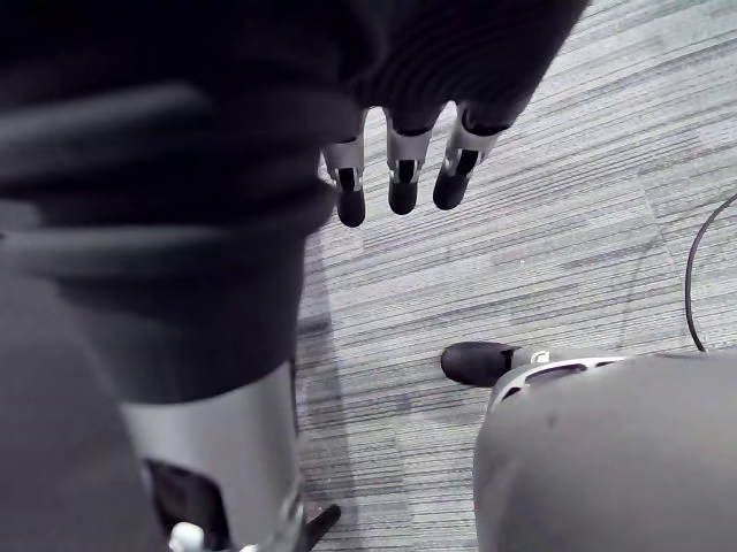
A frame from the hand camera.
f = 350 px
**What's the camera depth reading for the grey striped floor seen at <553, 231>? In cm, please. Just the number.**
58.7

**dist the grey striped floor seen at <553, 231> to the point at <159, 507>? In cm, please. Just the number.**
65.0

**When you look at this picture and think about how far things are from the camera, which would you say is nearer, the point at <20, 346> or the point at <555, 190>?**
point at <20, 346>

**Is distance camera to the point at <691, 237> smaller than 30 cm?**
nope

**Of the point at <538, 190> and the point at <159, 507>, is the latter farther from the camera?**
nope

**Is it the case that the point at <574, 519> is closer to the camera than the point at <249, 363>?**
nope

